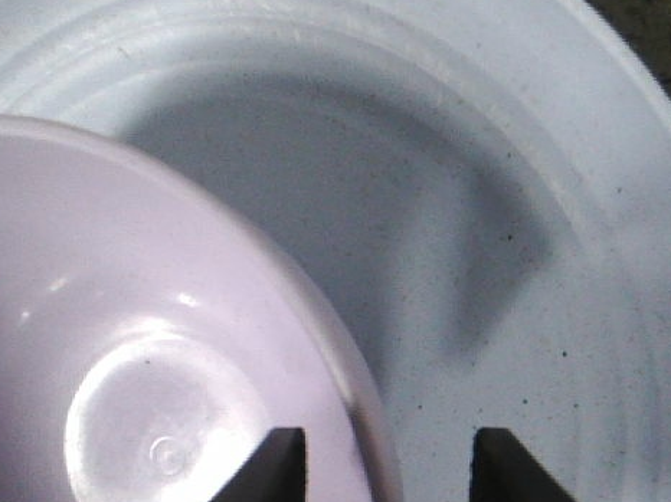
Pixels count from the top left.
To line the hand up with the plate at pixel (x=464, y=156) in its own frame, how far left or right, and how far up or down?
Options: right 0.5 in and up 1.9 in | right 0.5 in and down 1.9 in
right 0.5 in and up 1.9 in

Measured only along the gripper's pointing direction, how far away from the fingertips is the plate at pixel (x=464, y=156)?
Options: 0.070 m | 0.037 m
0.037 m

